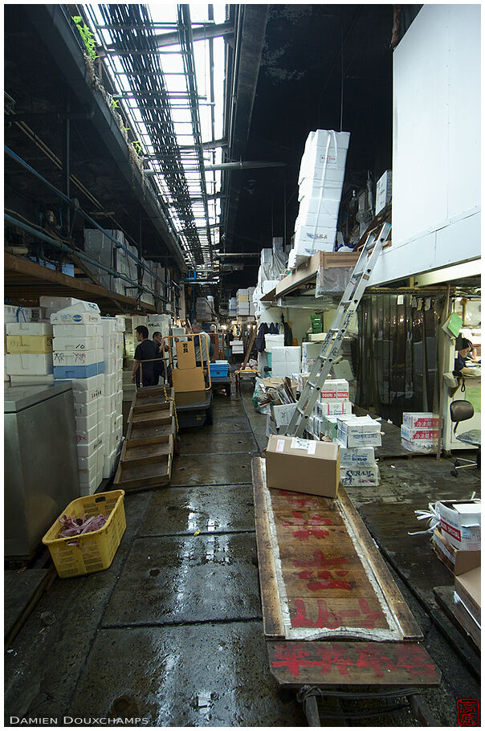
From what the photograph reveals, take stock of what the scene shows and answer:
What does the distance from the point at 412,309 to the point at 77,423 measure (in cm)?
640

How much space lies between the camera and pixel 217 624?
8.66 feet

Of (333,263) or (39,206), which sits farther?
(39,206)

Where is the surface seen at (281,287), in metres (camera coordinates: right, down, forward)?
(0.87, -1.74, 7.34)

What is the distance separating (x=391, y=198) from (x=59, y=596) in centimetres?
603

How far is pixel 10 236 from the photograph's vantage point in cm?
660

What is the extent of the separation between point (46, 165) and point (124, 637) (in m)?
7.91

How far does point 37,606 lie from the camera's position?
2.82m

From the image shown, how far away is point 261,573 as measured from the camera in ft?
7.17

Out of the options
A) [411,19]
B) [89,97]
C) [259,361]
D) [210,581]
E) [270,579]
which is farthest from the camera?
[259,361]

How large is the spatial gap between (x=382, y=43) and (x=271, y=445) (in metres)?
5.99

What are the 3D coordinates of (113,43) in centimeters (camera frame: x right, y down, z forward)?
(-168, -419, 430)

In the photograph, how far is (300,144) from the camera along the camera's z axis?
7.45 meters

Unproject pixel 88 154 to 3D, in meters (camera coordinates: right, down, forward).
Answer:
(-2.88, -3.94, 6.18)

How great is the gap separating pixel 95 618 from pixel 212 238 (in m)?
13.9

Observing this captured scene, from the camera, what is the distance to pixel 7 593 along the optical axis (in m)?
2.79

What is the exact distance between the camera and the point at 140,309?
10953mm

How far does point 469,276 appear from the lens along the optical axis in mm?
4520

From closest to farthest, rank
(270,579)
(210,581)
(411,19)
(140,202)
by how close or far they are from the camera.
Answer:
(270,579), (210,581), (411,19), (140,202)

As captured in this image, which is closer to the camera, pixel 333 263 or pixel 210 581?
pixel 210 581

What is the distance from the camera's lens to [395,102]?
375 cm

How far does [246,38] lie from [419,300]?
492 centimetres

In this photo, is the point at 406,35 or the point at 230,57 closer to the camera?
the point at 406,35
